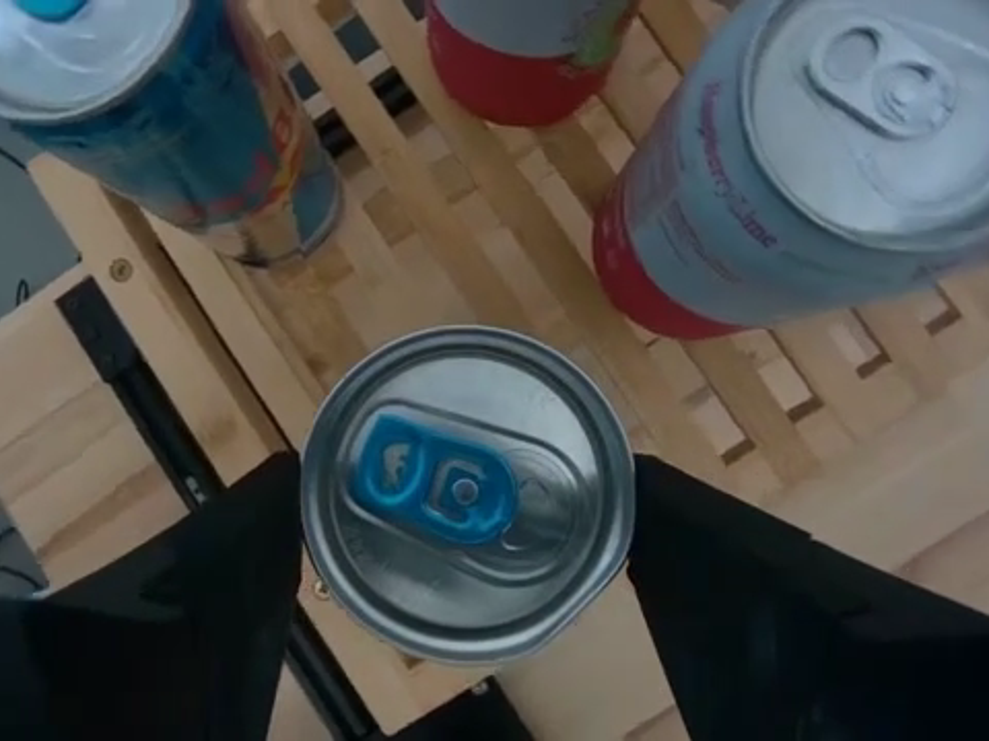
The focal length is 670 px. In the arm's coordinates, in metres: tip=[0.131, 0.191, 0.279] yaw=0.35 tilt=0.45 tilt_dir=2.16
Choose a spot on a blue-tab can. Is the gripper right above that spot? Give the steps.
Blue-tab can: at (468, 490)
Spot straight below the gripper: (478, 493)
Gap right in the image: about -0.001 m
Gap up in the image: about 0.001 m
Image right, in the arm's axes = (cos(yaw), sin(yaw)) = (cos(0.35), sin(0.35)) = (0.939, 0.343)
Image up, in the arm's axes = (-sin(yaw), cos(yaw)) = (-0.343, 0.939)
Move = gap right * image right + gap up * image up = -0.001 * (0.939, 0.343) + 0.001 * (-0.343, 0.939) = (-0.001, 0.001) m
Target = tip + move = (0.131, 0.191) + (-0.001, 0.001) = (0.130, 0.192) m
Distance to move = sqrt((-0.001)^2 + 0.001^2) = 0.001 m
Lined up (within 0.02 m)? 0.001 < 0.02, so yes
